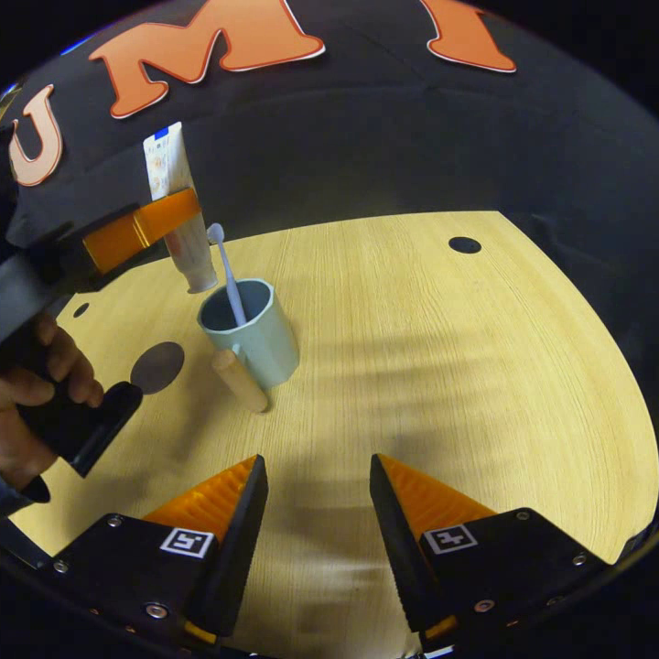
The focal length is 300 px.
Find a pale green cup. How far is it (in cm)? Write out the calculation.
Location: (261, 341)
Edge pixels: (220, 349), (287, 318)
Size in the image = sqrt((287 - 220)**2 + (349 - 318)**2) = 74 px
Actual size ~ 6.7 cm
Distance from the camera = focal length * actual size / size in the image = 300 * 6.7 / 74 = 27.2 cm
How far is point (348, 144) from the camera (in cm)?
36.5
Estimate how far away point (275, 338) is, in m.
0.267
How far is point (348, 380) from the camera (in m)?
0.291
